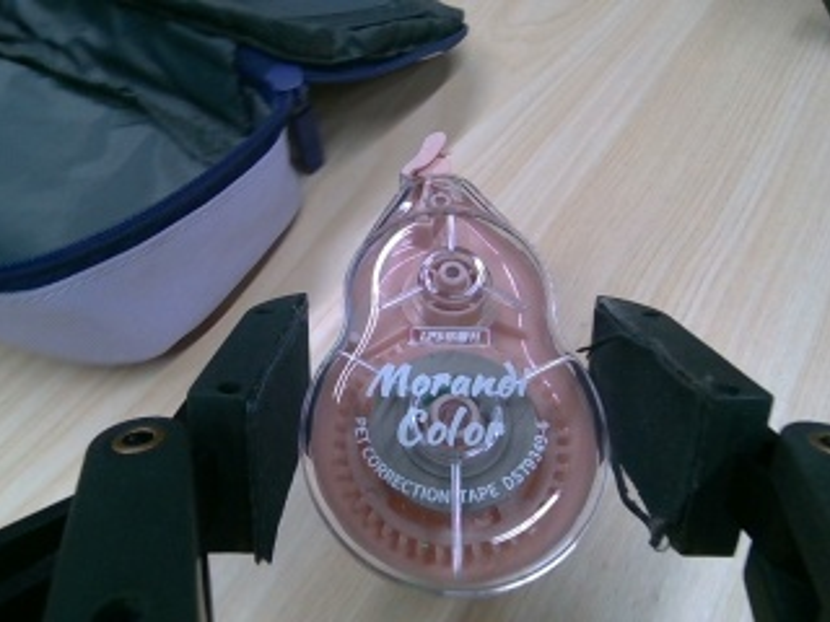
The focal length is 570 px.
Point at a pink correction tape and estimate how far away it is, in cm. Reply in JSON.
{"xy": [452, 431], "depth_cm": 7.6}
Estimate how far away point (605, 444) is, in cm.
8.1
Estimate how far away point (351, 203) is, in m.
0.20
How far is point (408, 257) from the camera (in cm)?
9.3
